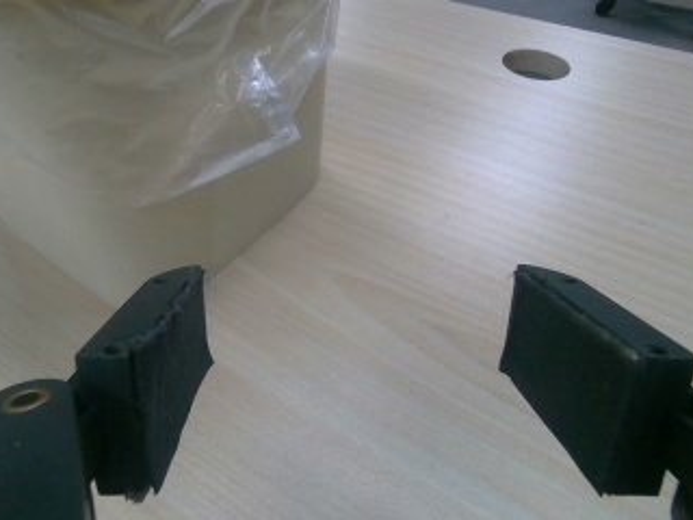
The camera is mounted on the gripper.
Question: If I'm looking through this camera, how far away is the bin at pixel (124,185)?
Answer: The camera is 0.144 m from the bin at pixel (124,185).

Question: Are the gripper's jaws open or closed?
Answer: Open, with nothing between them

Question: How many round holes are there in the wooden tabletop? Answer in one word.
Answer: One

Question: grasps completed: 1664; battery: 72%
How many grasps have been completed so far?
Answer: 1664 grasps have been completed.

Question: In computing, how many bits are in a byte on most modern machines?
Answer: Eight bits

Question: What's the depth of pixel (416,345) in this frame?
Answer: Depth: 0.202 m.

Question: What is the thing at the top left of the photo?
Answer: A pale bin with a plastic liner

